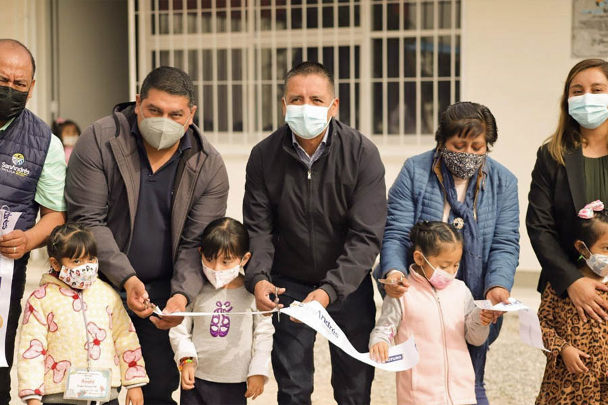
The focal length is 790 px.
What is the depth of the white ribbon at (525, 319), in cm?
358.8
